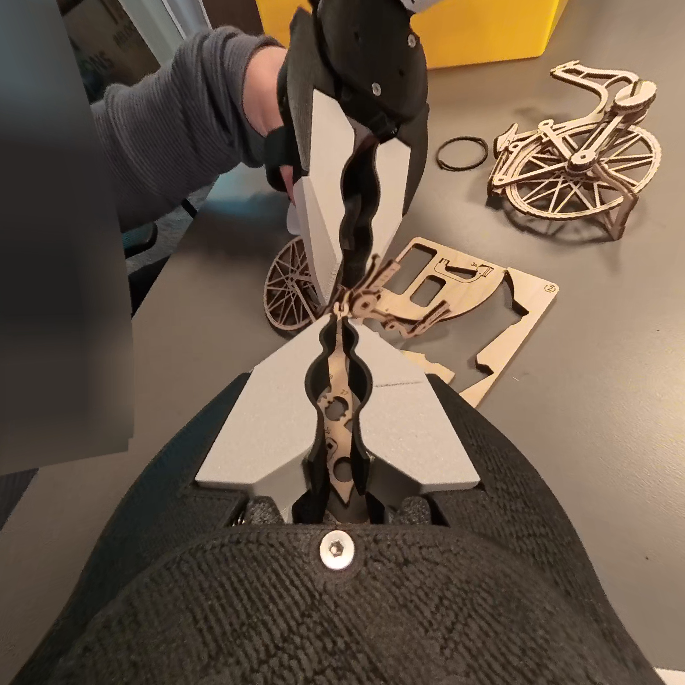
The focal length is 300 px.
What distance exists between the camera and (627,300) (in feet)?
0.481

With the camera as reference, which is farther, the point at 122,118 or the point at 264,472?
the point at 122,118

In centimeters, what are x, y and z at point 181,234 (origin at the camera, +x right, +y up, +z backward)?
(-87.5, 58.6, -160.8)

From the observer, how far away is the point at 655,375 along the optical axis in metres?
0.129

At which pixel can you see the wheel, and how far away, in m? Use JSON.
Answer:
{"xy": [289, 293], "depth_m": 0.208}

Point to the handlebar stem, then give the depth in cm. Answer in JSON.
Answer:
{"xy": [365, 301], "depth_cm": 17.7}

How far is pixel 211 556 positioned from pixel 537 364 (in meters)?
0.153

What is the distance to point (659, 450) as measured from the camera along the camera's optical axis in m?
0.117

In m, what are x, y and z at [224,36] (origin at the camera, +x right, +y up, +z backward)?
(-0.078, 0.203, -0.198)

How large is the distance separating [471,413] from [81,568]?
22.7 cm

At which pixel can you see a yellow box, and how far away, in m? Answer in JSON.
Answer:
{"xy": [464, 26], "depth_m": 0.256}

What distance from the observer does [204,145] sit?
9.23 inches

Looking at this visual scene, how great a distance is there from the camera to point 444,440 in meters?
0.074

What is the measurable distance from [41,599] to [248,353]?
0.175 m

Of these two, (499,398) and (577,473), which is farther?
(499,398)

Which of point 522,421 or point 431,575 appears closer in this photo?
point 431,575

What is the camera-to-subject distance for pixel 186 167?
0.249 meters

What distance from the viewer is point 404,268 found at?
7.70 inches

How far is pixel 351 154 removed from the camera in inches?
6.16

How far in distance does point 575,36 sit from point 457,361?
0.317 metres

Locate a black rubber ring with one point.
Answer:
(463,152)
